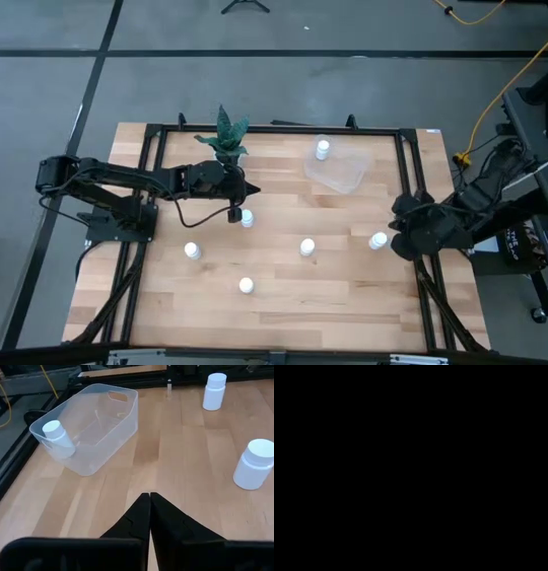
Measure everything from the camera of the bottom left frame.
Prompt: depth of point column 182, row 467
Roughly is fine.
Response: approximately 33 centimetres

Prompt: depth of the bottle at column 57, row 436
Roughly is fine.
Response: approximately 35 centimetres

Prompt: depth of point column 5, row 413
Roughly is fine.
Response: approximately 228 centimetres

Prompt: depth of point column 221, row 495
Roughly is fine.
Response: approximately 28 centimetres

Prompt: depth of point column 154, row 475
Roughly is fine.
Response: approximately 33 centimetres

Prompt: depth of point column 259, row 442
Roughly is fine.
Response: approximately 25 centimetres

